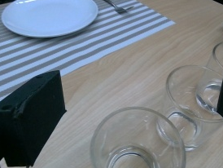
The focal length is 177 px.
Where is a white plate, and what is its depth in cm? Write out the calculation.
Location: (50, 14)
Opposite edges: (1, 14), (98, 14)
Span in the image = 98 - 1 = 97 px
Physical span ~ 20.1 cm
Depth = focal length * physical span / span in the image = 177 * 20.1 / 97 = 36.7 cm
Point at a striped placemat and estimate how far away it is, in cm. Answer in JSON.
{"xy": [81, 44], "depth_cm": 34.9}
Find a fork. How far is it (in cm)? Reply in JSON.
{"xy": [111, 1], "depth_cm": 46.9}
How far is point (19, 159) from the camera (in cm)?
6.5
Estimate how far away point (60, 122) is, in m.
0.24
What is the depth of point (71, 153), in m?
0.21
